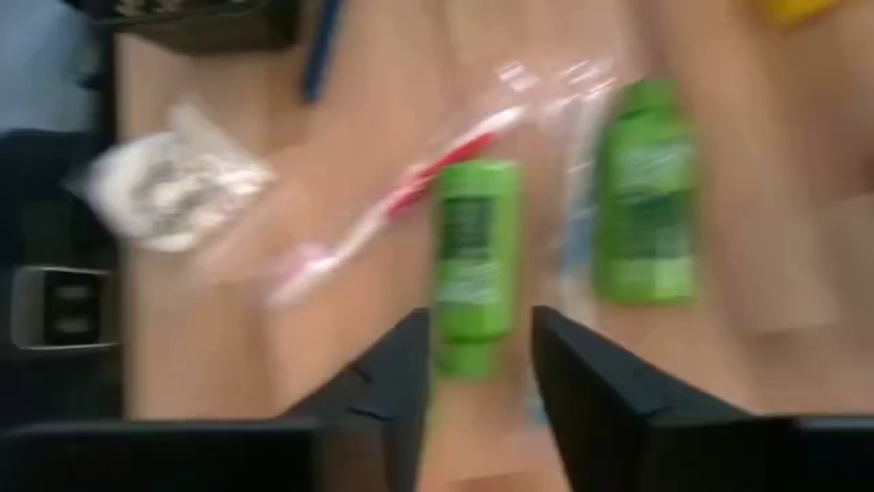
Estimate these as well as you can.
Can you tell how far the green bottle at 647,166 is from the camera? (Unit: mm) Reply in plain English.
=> The camera is separated from the green bottle at 647,166 by 178 millimeters.
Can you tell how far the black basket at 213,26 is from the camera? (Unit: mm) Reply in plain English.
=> The camera is separated from the black basket at 213,26 by 249 millimeters.
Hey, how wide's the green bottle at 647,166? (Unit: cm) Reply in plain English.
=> The width of the green bottle at 647,166 is 3.8 centimeters.
